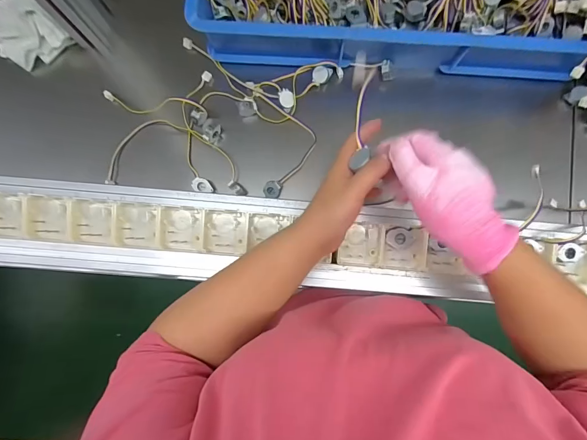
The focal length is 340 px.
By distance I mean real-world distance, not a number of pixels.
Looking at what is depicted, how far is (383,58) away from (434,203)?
15.26 inches

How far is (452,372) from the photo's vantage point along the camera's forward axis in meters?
0.228

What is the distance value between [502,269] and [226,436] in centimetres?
25.6

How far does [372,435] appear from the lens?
190 mm

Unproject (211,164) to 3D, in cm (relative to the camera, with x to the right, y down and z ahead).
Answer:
(-17.8, -11.9, 77.4)

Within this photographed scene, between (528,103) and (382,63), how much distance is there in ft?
0.906

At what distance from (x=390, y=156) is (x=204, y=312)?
22.1 centimetres

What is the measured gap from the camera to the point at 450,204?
0.873 feet

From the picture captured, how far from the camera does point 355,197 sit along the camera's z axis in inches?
11.87

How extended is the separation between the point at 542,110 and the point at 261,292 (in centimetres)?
58.5

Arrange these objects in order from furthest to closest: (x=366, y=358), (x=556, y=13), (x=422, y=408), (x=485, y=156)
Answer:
1. (x=485, y=156)
2. (x=556, y=13)
3. (x=366, y=358)
4. (x=422, y=408)

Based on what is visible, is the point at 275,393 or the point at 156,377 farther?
the point at 156,377

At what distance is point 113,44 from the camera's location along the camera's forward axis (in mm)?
605

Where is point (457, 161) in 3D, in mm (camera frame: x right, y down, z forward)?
(135, -47, 275)

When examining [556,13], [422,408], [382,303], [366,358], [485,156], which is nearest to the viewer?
[422,408]

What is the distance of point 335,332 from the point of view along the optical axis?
27.7cm

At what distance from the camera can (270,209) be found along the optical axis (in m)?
0.419

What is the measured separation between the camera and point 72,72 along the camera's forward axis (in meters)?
0.622

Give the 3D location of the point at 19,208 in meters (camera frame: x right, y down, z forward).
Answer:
(-0.310, -0.010, 0.407)

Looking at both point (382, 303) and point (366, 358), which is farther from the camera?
point (382, 303)

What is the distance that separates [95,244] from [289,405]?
31.8cm

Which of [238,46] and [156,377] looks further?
[238,46]

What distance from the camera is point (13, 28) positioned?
1.939 feet
